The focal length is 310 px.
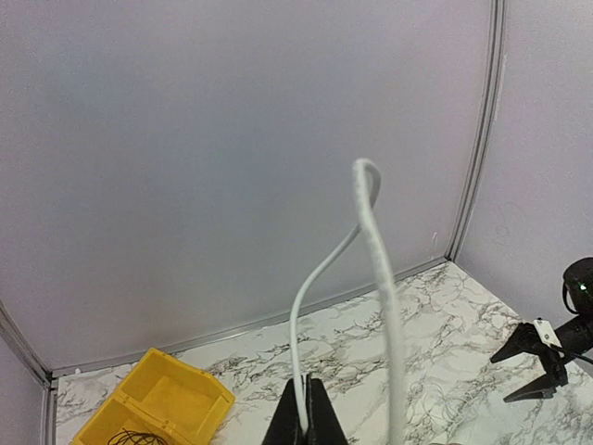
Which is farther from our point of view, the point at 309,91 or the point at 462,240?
the point at 462,240

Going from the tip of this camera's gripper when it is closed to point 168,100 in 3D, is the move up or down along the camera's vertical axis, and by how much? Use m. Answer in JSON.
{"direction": "up", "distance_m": 0.243}

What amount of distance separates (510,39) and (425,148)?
39.7 cm

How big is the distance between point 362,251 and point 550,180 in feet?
1.70

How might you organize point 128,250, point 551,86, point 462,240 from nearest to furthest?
point 128,250 → point 551,86 → point 462,240

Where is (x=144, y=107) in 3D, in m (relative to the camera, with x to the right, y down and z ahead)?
(-0.233, -0.179, 0.397)

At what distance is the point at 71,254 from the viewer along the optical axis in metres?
0.44

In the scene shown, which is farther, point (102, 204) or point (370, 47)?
point (370, 47)

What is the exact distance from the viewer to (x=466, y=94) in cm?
66.0

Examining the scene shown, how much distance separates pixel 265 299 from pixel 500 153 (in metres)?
0.72

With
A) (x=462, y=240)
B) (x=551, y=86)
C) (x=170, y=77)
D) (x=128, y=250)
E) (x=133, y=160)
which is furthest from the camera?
(x=462, y=240)

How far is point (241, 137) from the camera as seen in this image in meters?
0.49

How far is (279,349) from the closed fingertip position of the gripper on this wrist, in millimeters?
574

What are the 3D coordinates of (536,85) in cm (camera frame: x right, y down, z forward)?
(57.2, -34.8, 55.8)

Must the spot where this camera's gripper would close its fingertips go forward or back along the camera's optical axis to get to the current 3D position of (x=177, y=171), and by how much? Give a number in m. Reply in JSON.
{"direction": "forward", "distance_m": 0.375}

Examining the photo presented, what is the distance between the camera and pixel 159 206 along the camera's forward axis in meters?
0.48

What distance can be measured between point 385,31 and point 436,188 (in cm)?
42.7

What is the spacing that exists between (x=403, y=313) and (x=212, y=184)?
1.733ft

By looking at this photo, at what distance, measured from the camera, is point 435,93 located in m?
0.61

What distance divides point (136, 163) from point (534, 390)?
670 millimetres

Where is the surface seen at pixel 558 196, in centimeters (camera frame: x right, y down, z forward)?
(62.3, -8.0, 58.2)

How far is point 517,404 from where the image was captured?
463 mm

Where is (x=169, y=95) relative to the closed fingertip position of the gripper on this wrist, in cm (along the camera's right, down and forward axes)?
(-19.8, -25.0, 31.3)

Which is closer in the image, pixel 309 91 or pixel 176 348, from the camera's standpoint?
pixel 309 91

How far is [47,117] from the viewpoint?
331 mm

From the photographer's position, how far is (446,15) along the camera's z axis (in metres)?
0.53

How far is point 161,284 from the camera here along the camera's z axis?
1.801 feet
